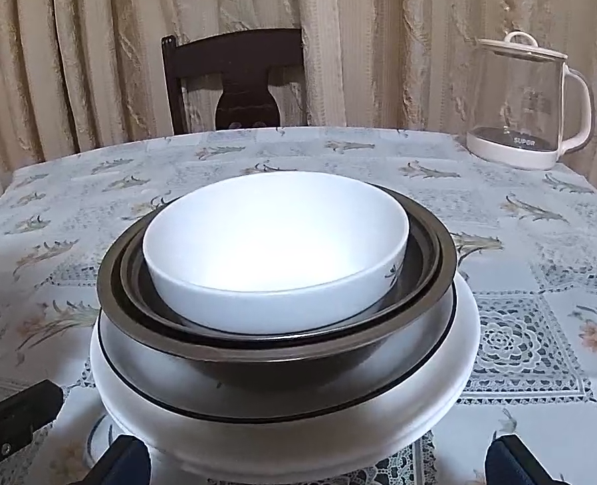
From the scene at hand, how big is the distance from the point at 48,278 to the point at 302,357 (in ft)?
1.037

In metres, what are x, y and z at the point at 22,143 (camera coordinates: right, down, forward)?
(-0.778, -0.320, 0.954)

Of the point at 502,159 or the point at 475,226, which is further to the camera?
the point at 502,159

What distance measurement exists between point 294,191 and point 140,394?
12.5 centimetres

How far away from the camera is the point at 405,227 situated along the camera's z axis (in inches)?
6.54

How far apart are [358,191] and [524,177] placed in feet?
1.360

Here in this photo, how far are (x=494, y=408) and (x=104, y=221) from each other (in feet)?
1.394

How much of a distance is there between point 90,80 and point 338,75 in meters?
0.606

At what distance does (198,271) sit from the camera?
0.591 ft

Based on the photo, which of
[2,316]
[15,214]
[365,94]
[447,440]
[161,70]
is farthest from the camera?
[161,70]

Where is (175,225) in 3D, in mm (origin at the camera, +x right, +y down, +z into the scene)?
(-58, -9, 188)

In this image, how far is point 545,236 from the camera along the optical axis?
35.3 centimetres

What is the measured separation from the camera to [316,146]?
0.611 m

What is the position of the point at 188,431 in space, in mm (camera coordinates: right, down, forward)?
(-41, 67, 134)

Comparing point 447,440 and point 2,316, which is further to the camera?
point 2,316

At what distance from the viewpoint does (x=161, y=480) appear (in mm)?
163

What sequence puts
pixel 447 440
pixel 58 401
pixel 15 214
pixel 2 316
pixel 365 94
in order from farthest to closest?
1. pixel 365 94
2. pixel 15 214
3. pixel 2 316
4. pixel 447 440
5. pixel 58 401

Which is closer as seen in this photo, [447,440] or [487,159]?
[447,440]

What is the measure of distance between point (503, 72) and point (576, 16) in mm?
474

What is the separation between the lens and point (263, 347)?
12.9 centimetres

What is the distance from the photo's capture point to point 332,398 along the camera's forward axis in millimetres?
133

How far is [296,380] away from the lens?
5.34 inches

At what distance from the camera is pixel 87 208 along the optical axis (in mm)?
476
